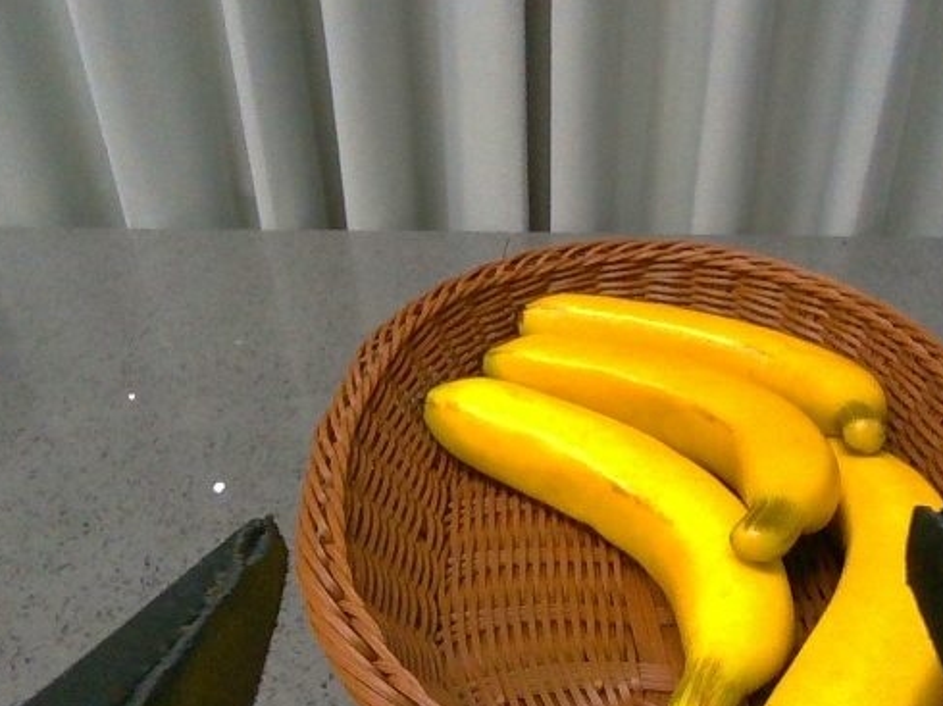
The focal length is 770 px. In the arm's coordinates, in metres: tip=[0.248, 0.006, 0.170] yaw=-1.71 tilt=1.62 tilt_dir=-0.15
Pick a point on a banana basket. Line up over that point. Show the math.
Banana basket: pixel (507, 649)
Going straight down, the gripper lands: below the image
Gap right in the image: about -0.013 m
Gap up in the image: about 0.109 m
Image right, in the arm's axes = (cos(yaw), sin(yaw)) = (cos(-1.71), sin(-1.71)) = (-0.139, -0.990)
Image up, in the arm's axes = (-sin(yaw), cos(yaw)) = (0.990, -0.139)
Move = gap right * image right + gap up * image up = -0.013 * (-0.139, -0.990) + 0.109 * (0.990, -0.139) = (0.110, -0.002) m
New position = tip + move = (0.248, 0.006) + (0.110, -0.002) = (0.358, 0.004) m
Length of the move = sqrt(0.110^2 + (-0.002)^2) = 0.110 m
Lined up before moving (within 0.02 m)? 0.110 >= 0.02, so no
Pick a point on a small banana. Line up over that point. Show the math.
Small banana: pixel (815, 378)
Going straight down, the gripper lands: below the image
Gap right in the image: about 0.123 m
Gap up in the image: about 0.213 m
Image right, in the arm's axes = (cos(yaw), sin(yaw)) = (cos(-1.71), sin(-1.71)) = (-0.139, -0.990)
Image up, in the arm's axes = (-sin(yaw), cos(yaw)) = (0.990, -0.139)
Move = gap right * image right + gap up * image up = 0.123 * (-0.139, -0.990) + 0.213 * (0.990, -0.139) = (0.194, -0.151) m
New position = tip + move = (0.248, 0.006) + (0.194, -0.151) = (0.442, -0.145) m
Length of the move = sqrt(0.194^2 + (-0.151)^2) = 0.246 m
Lined up before moving (within 0.02 m)? 0.246 >= 0.02, so no
